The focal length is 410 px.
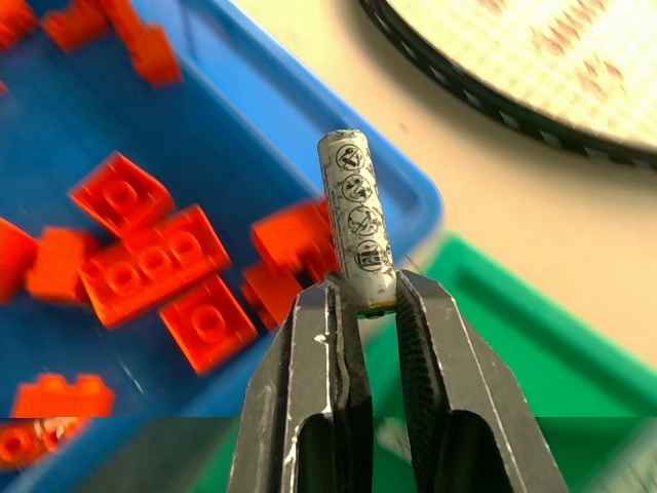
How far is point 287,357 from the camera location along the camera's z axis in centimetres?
6.6

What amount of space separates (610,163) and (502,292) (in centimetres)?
13.3

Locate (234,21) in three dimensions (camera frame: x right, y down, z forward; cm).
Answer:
(-4.1, -10.5, 18.6)

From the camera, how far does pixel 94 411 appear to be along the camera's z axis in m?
0.153

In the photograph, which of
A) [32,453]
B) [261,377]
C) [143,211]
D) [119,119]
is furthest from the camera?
[119,119]

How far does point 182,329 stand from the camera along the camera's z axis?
0.563ft

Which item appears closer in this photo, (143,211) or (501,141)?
(143,211)

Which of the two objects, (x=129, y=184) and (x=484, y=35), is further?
(x=484, y=35)

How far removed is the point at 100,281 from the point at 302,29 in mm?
198

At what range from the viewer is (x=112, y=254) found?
18.2cm

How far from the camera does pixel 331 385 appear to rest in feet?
0.198

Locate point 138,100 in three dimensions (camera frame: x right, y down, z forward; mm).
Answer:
(-105, -84, 228)

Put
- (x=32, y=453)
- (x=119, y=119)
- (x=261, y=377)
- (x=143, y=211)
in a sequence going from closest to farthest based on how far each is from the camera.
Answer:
(x=261, y=377) < (x=32, y=453) < (x=143, y=211) < (x=119, y=119)

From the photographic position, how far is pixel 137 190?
0.192 m

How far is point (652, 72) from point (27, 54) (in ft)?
1.269

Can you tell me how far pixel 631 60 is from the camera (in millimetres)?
261

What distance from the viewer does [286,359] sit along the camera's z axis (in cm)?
6.6

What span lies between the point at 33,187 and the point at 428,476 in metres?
0.224

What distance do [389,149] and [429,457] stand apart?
12.4 cm

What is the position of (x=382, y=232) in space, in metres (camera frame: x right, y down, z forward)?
(0.014, -0.003, 0.096)

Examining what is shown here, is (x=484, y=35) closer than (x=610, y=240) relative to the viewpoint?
No

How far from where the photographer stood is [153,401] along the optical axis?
0.167 m

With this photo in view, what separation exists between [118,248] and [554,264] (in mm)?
216
